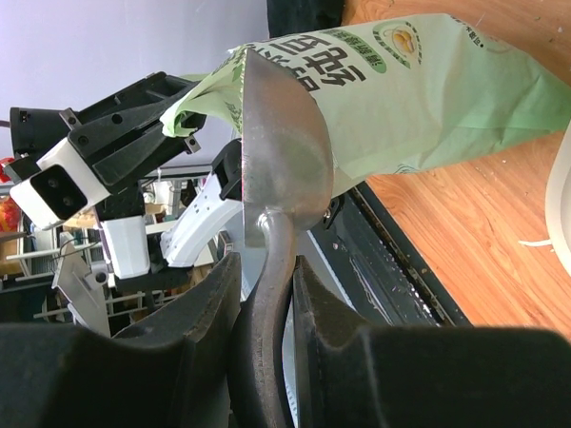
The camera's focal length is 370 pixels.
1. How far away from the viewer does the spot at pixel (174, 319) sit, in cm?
About 8.2 centimeters.
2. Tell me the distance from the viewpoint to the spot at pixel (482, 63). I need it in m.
About 0.237 meters.
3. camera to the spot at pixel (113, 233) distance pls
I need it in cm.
About 50.3 centimeters.
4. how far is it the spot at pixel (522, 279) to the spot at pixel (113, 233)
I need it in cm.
About 47.8 centimeters.
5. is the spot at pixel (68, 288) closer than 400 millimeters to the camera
No.
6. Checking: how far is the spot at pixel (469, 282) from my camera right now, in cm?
About 36.6 centimeters.
